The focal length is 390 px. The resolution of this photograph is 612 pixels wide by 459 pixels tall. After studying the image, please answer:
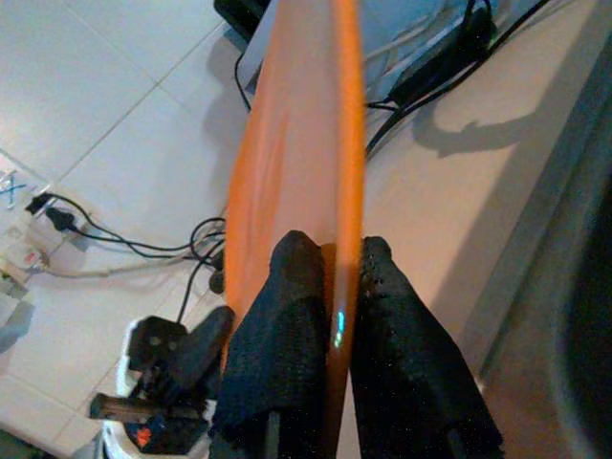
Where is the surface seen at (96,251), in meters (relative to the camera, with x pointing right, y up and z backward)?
(-0.382, -0.049, -0.693)

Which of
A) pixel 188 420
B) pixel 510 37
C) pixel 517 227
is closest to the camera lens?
pixel 517 227

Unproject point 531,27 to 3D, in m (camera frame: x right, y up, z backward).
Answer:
(0.219, 0.191, -0.370)

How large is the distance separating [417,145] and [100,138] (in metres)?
0.593

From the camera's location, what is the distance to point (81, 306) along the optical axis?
681 millimetres

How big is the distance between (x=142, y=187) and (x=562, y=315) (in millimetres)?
717

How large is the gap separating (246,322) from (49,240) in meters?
0.740

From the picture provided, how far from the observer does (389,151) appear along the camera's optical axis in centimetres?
46.0

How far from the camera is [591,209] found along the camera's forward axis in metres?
0.186

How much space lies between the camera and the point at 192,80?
780 millimetres

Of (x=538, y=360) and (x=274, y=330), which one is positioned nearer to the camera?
(x=274, y=330)

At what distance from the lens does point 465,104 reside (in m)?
0.376

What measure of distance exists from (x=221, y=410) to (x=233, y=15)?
79.1 centimetres

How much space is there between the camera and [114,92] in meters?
0.729

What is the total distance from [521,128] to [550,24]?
0.148 metres

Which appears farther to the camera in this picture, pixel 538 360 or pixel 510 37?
pixel 510 37

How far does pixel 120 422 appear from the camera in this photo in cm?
25.6

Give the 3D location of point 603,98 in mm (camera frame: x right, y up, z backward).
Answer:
(176, 74, -226)

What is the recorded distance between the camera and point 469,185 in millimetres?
272

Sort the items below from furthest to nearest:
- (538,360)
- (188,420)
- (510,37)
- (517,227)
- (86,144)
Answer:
1. (86,144)
2. (510,37)
3. (188,420)
4. (517,227)
5. (538,360)

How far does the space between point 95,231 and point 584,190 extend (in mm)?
722

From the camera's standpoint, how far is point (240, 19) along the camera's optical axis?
716mm

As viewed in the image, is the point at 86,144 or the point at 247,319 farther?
the point at 86,144
